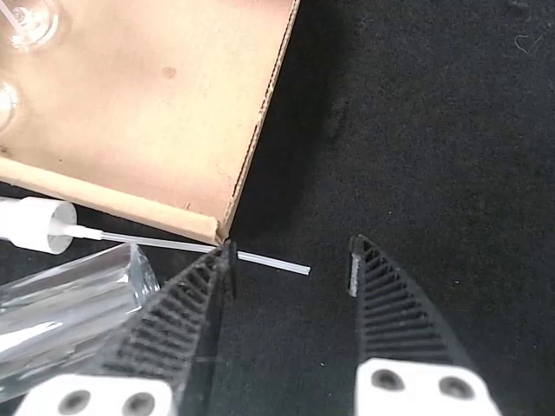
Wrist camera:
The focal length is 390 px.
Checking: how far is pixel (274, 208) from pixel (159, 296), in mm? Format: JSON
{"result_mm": 94}
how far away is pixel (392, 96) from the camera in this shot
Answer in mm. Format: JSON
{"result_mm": 202}
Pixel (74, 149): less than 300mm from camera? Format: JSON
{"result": true}
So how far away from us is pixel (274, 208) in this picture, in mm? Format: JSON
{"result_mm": 189}
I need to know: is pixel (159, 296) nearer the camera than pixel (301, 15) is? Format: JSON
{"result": true}
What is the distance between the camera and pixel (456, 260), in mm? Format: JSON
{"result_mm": 190}
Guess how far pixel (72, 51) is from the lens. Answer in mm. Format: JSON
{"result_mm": 193}
